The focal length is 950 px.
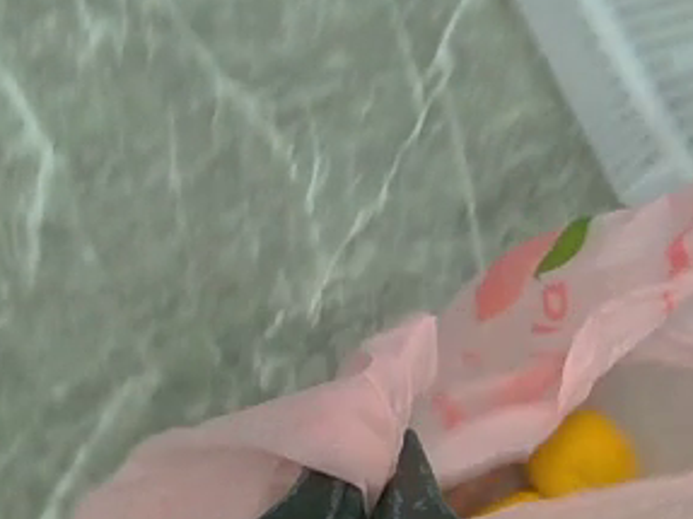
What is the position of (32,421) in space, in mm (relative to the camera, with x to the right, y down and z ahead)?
(-153, 80, 470)

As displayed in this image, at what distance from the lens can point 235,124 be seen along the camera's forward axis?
0.568 m

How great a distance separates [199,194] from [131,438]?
0.143 m

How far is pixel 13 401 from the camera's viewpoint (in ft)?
1.543

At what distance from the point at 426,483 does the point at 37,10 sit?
1.650 feet

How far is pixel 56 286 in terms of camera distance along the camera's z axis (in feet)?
1.636

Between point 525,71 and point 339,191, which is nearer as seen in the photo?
point 339,191

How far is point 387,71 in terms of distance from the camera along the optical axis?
618 millimetres

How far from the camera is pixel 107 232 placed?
0.518 metres

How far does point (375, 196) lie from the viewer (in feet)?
1.908

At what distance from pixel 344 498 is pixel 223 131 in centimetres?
47.1

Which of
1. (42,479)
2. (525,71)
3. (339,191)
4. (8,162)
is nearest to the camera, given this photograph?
(42,479)

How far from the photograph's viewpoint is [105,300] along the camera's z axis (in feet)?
1.653

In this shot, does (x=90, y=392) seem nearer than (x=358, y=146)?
Yes

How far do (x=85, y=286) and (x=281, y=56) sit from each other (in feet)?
0.629

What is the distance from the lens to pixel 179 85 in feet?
1.853

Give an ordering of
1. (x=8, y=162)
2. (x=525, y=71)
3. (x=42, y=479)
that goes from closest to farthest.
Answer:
(x=42, y=479) → (x=8, y=162) → (x=525, y=71)

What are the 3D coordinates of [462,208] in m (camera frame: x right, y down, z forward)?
(0.074, -0.031, 0.599)

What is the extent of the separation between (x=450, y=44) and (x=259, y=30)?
0.132 meters

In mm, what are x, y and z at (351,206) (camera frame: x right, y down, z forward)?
(4, -31, 573)

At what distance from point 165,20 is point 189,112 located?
61 mm

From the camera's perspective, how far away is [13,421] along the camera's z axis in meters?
0.467

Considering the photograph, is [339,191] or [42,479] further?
[339,191]
